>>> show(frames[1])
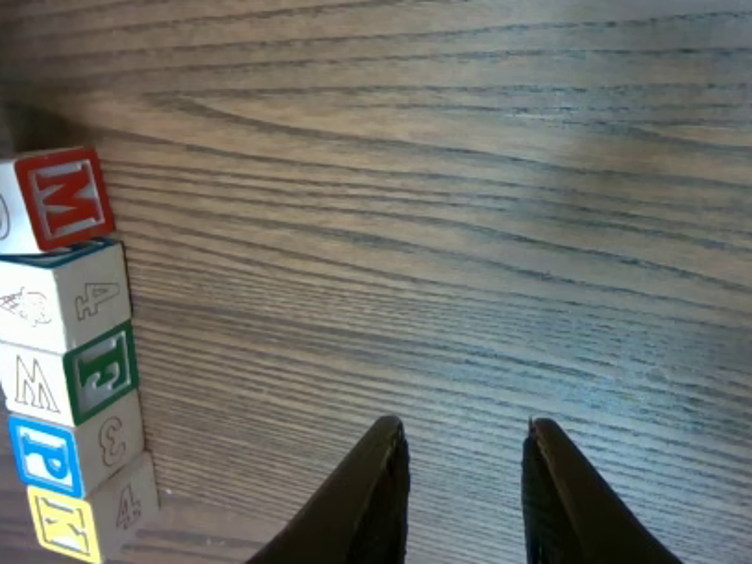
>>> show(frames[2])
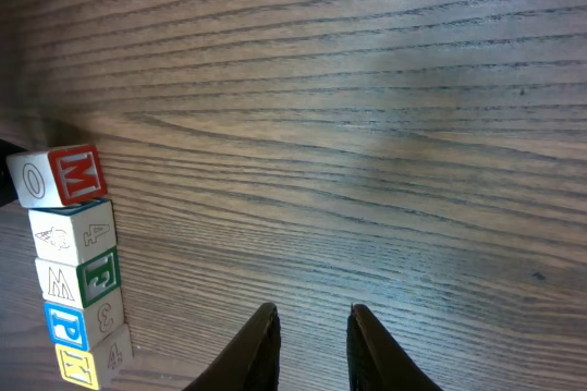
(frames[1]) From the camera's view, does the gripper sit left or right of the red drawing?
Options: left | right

right

